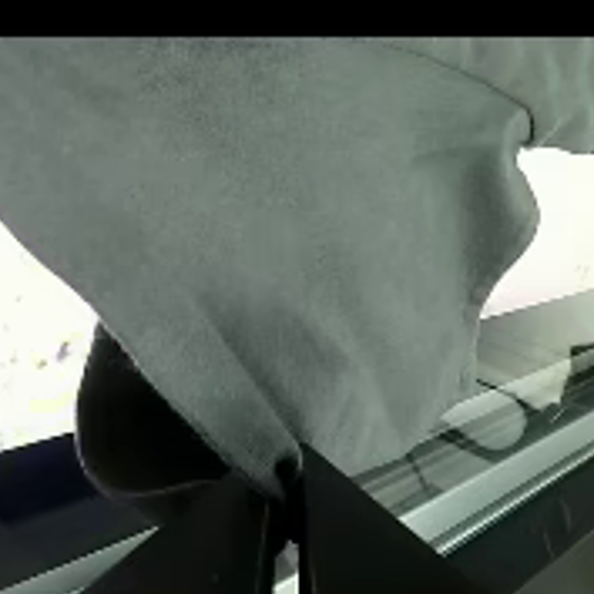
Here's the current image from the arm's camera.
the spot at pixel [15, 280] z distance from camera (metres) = 0.169
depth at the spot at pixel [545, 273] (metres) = 0.378
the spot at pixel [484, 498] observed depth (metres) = 0.412
